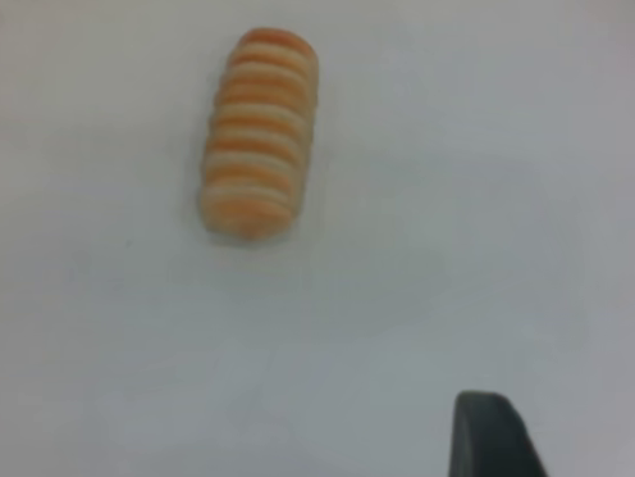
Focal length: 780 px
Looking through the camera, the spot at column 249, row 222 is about 0.445m away.
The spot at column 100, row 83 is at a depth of 0.505m.
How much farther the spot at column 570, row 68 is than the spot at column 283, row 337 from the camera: 0.119m.
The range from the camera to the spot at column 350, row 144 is 0.509m.
